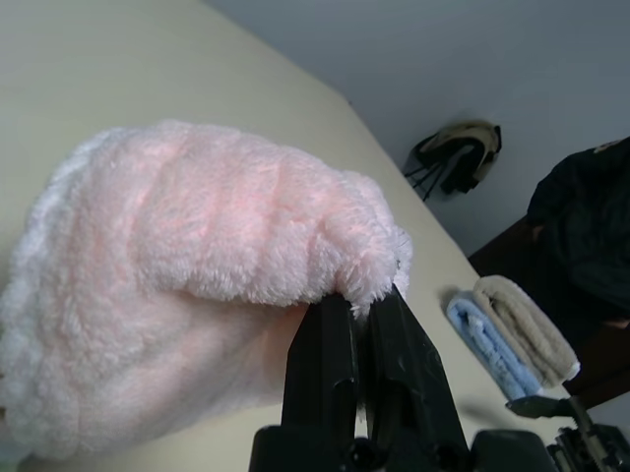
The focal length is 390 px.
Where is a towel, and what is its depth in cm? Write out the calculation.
Pixel: (517, 383)
Opposite edges: (478, 358), (503, 339)
Size in the image = √((503 - 478)² + (358 - 339)²) = 31 px
Actual size ≈ 4.4 cm
Depth = focal length × actual size / size in the image = 390 × 4.4 / 31 = 55.4 cm
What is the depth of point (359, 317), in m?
0.093
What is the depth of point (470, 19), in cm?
138.1
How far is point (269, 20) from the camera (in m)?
1.023
